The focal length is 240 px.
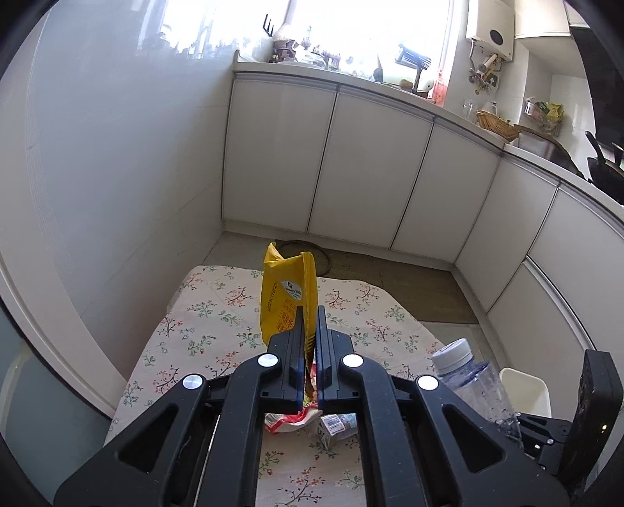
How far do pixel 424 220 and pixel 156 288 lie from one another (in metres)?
1.067

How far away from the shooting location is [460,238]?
1036 mm

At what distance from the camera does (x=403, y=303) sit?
927 mm

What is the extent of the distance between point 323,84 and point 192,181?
1.865 feet

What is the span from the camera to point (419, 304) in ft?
3.079

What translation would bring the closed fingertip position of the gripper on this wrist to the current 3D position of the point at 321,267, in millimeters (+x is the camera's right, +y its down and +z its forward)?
(40, 18, 884)

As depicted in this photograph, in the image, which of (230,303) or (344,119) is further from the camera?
(344,119)

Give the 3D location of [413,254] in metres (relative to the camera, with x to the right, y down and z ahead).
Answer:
(0.500, -0.002, 1.112)

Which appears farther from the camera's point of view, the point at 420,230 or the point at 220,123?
the point at 420,230

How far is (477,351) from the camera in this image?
2.450 ft

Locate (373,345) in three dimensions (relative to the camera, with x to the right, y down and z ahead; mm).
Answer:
(114, 167, 413)

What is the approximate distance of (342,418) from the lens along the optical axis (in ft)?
0.819

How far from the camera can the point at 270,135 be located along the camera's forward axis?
822mm

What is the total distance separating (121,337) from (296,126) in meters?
0.867

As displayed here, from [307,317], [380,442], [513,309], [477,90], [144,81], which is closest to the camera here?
[380,442]

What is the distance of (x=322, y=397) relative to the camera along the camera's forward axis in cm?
6.9

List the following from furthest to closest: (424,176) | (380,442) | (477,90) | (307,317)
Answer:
(477,90), (424,176), (307,317), (380,442)

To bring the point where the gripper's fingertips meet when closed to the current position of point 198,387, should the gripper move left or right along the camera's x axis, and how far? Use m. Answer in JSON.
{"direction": "left", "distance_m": 0.036}

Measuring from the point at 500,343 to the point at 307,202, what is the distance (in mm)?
1001

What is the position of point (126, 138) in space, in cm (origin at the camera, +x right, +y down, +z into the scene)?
(-35.9, -22.6, 31.8)

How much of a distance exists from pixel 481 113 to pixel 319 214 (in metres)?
0.966

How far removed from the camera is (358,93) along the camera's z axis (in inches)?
28.41

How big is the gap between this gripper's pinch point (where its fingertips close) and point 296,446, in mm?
252

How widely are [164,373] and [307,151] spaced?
837 millimetres

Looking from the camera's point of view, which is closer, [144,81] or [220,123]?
[144,81]

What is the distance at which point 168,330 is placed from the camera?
0.349m

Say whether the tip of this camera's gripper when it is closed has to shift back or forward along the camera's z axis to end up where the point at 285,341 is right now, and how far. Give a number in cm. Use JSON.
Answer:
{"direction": "back", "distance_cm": 3.7}
